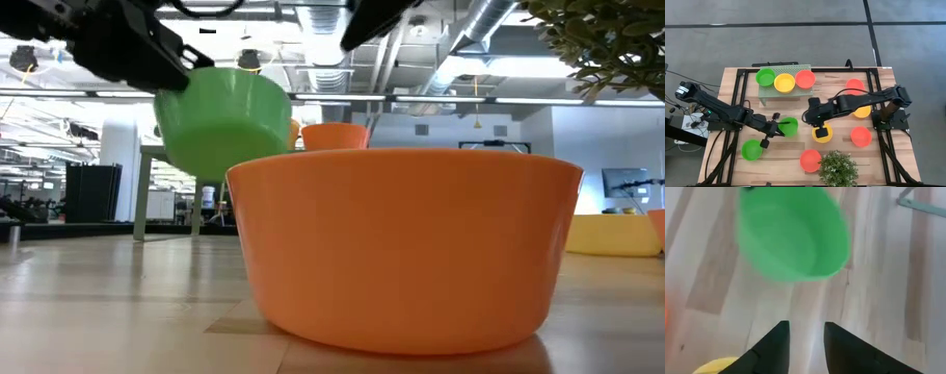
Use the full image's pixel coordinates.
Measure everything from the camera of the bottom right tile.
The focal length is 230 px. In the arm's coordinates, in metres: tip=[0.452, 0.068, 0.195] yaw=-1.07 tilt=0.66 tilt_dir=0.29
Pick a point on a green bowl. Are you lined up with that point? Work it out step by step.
Green bowl: pixel (790, 224)
Where the gripper would land, going straight down: (769, 347)
Offset right in the picture ≈ 0.015 m
Offset up in the picture ≈ 0.147 m
Picture right, in the arm's axes = (cos(yaw), sin(yaw)) = (cos(-1.07), sin(-1.07)) = (0.480, -0.877)
Picture up, in the arm's axes = (-sin(yaw), cos(yaw)) = (0.877, 0.480)
Move = offset right * picture right + offset up * picture up = 0.015 * (0.480, -0.877) + 0.147 * (0.877, 0.480) = (0.136, 0.057) m
Goal = tip + move = (0.452, 0.068) + (0.136, 0.057) = (0.588, 0.125) m
Distance to move = sqrt(0.136^2 + 0.057^2) = 0.147 m
Lined up (within 0.02 m)? 0.147 >= 0.02, so no
